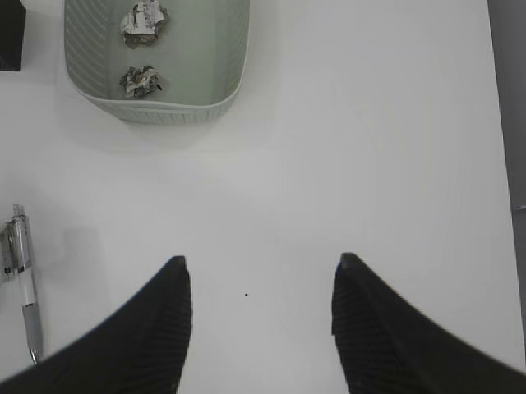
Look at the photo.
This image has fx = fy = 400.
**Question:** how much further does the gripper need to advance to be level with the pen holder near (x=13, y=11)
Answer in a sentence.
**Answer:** To be level with the pen holder near (x=13, y=11), the gripper must still advance 0.346 m.

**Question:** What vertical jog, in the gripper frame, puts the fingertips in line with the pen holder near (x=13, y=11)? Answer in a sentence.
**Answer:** The gripper's vertical error to the pen holder near (x=13, y=11), expressed in its own frame, is 0.060 m up.

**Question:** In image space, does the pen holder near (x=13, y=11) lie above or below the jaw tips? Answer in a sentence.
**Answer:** In the photo, the pen holder near (x=13, y=11) is above the jaw tips.

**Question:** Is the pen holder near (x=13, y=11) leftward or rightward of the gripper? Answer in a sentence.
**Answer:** To reach the pen holder near (x=13, y=11), the hand has to go left.

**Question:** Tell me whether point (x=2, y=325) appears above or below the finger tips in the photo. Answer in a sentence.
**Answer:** In the photo, point (x=2, y=325) is below the finger tips.

